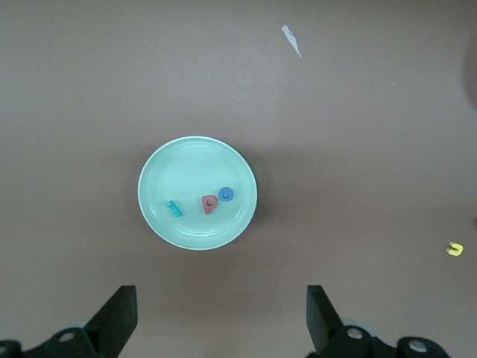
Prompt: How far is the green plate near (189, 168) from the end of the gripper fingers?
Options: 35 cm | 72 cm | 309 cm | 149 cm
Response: 35 cm

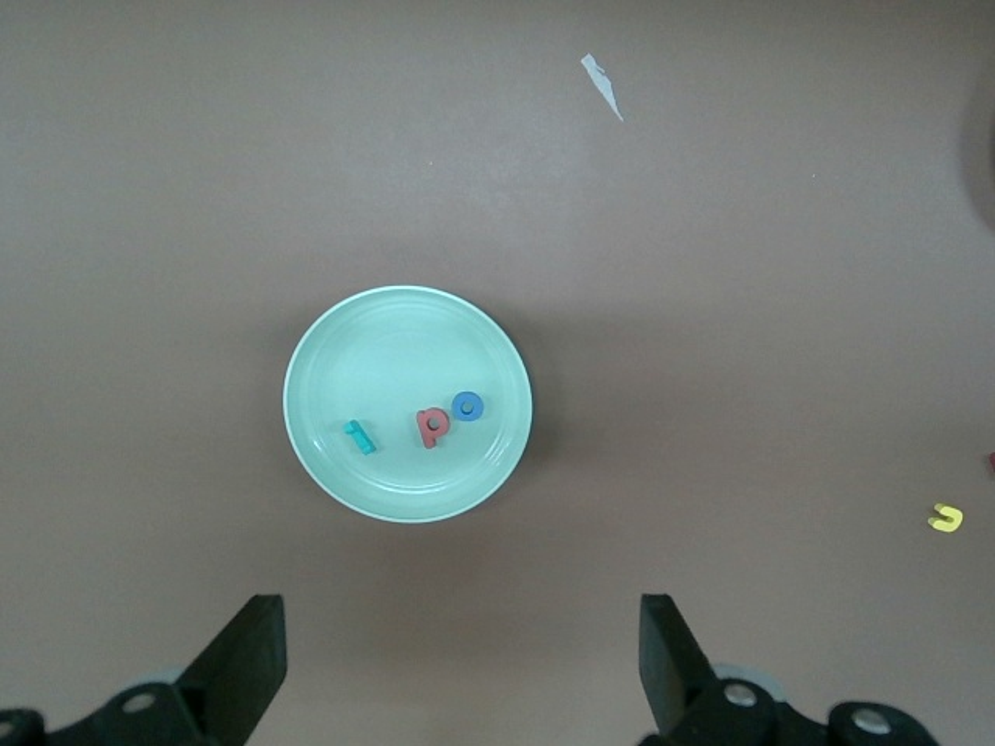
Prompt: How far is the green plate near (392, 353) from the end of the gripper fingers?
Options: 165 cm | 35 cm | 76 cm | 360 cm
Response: 35 cm

